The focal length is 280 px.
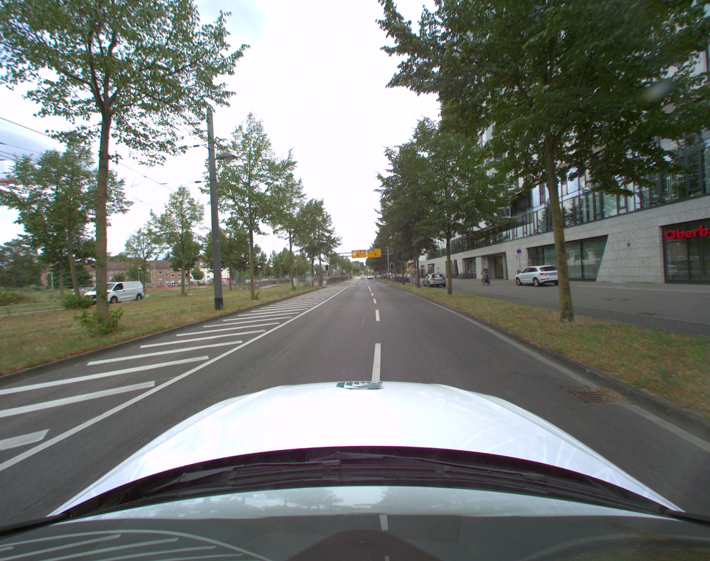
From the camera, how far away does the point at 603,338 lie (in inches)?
211

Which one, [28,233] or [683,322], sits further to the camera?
[28,233]

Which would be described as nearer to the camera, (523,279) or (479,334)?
(479,334)

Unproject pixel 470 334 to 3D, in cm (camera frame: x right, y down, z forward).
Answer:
(284, 131, 694)

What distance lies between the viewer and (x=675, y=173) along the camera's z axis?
676 centimetres

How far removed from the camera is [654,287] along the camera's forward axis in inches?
603

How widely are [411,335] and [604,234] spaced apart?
74.8ft

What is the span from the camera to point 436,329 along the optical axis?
7.78m

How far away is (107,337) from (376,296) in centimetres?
1532

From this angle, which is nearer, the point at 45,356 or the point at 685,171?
the point at 45,356

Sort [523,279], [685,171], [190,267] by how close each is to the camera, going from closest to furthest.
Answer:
[685,171], [523,279], [190,267]

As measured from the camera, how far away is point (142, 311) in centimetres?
1425

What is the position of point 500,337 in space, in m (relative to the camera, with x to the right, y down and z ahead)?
(3.42, 1.31, 6.64)

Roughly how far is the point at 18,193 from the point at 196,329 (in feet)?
60.6

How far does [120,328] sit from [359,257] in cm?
5469

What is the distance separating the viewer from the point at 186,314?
11.6m

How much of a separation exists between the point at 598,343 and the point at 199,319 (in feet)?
34.9

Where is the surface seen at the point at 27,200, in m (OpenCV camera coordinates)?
(-20.07, -4.85, 17.31)

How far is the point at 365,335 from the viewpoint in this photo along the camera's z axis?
23.5 feet

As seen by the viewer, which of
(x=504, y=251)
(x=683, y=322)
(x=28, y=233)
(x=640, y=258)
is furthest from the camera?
(x=504, y=251)

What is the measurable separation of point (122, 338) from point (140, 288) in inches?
1033

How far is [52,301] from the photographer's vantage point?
118 feet

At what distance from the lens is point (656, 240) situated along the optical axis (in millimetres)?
17325
